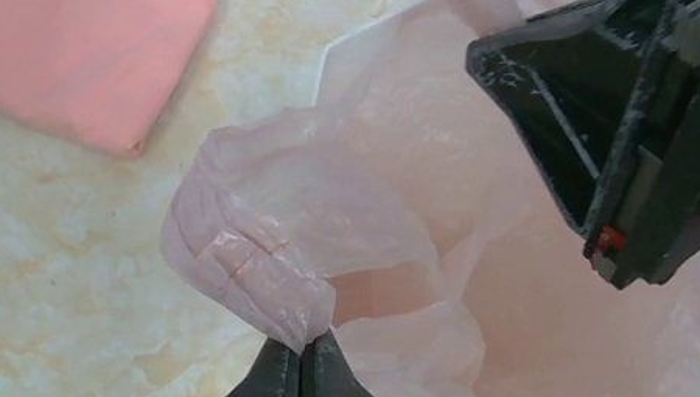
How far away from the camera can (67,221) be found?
499 millimetres

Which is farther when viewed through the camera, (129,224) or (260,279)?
(129,224)

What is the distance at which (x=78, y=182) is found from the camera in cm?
51.1

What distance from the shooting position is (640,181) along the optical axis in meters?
0.160

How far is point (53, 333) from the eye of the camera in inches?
18.51

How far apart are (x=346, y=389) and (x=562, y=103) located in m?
0.122

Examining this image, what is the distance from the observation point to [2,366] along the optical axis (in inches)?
17.86

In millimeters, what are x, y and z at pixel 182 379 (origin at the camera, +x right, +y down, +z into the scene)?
(-125, 134, 483)

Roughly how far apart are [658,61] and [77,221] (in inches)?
17.81

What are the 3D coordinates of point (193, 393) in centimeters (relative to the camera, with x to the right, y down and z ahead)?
(-11.6, 14.4, 48.2)

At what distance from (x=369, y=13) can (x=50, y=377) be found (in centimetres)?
41.2

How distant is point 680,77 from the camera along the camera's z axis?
0.457ft

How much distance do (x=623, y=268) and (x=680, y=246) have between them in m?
0.017

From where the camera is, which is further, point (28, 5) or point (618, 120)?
point (28, 5)

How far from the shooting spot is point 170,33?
21.26 inches

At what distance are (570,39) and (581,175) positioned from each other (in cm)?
4.3

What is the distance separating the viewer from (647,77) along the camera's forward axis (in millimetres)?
147

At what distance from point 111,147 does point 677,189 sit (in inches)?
17.27

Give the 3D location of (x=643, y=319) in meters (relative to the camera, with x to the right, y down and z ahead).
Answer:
(0.127, 0.053, 0.298)

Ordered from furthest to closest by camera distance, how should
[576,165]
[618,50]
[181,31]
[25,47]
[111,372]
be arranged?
[181,31] > [25,47] > [111,372] > [576,165] > [618,50]

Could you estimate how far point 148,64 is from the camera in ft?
1.729

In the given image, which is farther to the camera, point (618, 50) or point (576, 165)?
point (576, 165)

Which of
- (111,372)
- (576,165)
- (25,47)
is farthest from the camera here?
(25,47)
